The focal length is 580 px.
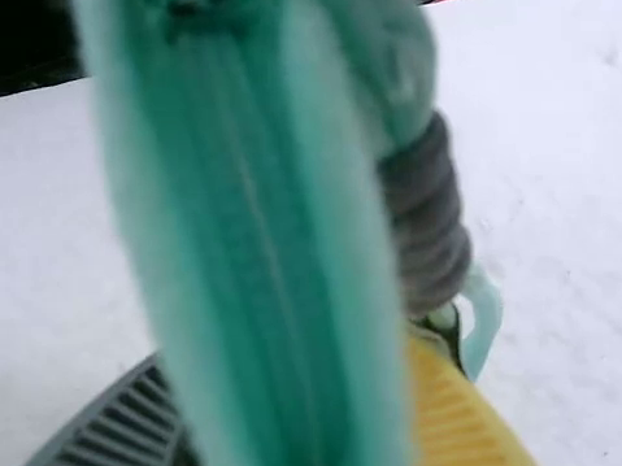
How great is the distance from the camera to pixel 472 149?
1.370 ft

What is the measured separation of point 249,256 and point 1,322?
0.866 ft

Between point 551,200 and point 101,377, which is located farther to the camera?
point 551,200

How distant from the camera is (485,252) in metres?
0.347

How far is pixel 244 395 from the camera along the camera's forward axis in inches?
3.41

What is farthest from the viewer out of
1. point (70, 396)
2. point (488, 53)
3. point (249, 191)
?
point (488, 53)

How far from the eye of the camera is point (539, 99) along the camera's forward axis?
0.467m

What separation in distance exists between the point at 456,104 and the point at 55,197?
0.990 feet

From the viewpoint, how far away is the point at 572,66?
19.89 inches

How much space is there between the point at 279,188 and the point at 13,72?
0.691 metres

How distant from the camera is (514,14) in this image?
57.6 centimetres

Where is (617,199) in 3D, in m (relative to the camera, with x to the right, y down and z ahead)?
(0.192, -0.022, 0.384)

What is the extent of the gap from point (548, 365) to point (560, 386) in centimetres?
1.1

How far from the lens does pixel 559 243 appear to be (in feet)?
1.161

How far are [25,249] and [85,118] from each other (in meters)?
0.136

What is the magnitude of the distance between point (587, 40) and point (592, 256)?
280mm

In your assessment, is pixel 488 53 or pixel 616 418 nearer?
pixel 616 418

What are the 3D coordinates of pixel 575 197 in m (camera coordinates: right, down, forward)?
(0.167, -0.022, 0.384)

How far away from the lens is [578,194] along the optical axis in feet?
1.268

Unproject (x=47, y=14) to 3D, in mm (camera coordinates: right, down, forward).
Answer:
(-287, -238, 617)

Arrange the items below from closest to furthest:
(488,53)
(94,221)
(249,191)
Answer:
(249,191)
(94,221)
(488,53)

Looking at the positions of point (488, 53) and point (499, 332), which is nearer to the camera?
point (499, 332)

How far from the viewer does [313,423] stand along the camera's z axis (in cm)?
8.7
